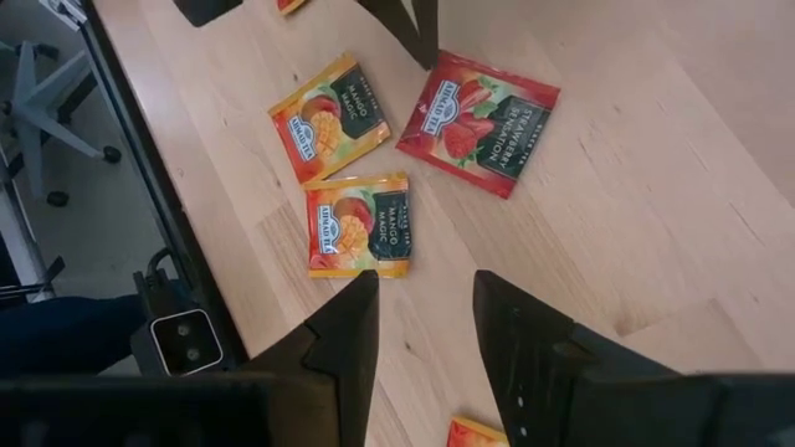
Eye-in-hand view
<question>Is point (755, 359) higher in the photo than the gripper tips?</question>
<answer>no</answer>
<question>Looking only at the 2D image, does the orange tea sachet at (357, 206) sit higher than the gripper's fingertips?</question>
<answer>yes</answer>
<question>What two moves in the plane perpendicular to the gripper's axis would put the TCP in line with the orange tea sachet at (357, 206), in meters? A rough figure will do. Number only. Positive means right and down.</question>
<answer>[-0.04, 0.03]</answer>
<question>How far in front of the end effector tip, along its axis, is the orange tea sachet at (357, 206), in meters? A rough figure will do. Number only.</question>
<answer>0.15</answer>
